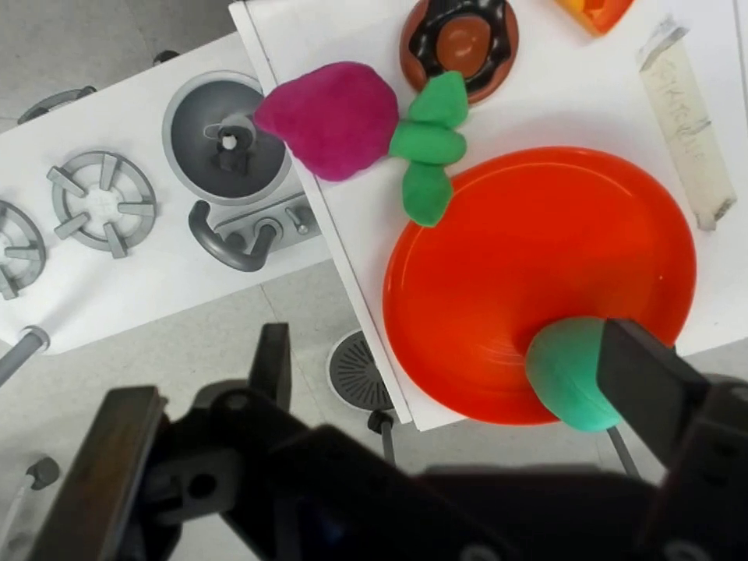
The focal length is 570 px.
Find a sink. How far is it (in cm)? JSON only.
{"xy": [227, 141], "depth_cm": 73.1}
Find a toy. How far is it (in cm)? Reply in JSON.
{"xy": [334, 120], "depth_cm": 28.3}
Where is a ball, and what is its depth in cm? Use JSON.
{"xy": [564, 374], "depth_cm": 32.5}
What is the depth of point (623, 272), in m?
0.349
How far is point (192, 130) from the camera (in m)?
0.725
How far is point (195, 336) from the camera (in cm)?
132.8
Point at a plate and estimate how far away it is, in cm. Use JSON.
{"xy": [509, 265], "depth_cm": 35.0}
